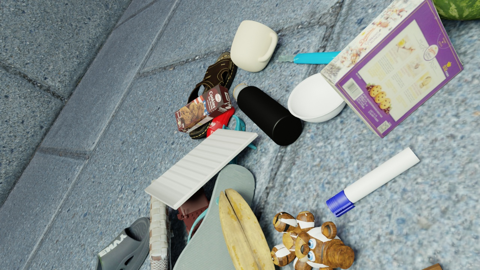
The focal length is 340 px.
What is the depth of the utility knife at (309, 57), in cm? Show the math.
Edges: (278, 59), (335, 56)
True size across the view: about 11.8 cm
Apparent size = sqrt((335 - 278)^2 + (59 - 56)^2) = 57 px
Depth = focal length * true size / apparent size = 340 * 11.8 / 57 = 70.4 cm
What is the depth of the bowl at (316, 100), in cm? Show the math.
Edges: (298, 84), (329, 119)
True size across the view: about 8.3 cm
Apparent size = sqrt((329 - 298)^2 + (119 - 84)^2) = 47 px
Depth = focal length * true size / apparent size = 340 * 8.3 / 47 = 60.0 cm
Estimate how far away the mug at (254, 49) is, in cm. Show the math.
Edges: (262, 24), (243, 69)
True size across the view: about 11.6 cm
Apparent size = sqrt((262 - 243)^2 + (69 - 24)^2) = 49 px
Depth = focal length * true size / apparent size = 340 * 11.6 / 49 = 80.5 cm
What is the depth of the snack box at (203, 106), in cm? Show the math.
Edges: (177, 124), (228, 94)
True size across the view: about 13.8 cm
Apparent size = sqrt((228 - 177)^2 + (124 - 94)^2) = 59 px
Depth = focal length * true size / apparent size = 340 * 13.8 / 59 = 79.5 cm
